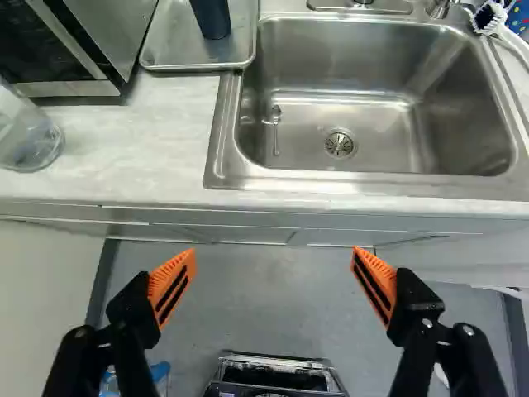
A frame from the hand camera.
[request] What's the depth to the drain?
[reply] 23.8 inches
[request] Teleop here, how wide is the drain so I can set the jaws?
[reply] 3.6 inches
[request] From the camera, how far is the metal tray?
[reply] 16.8 inches
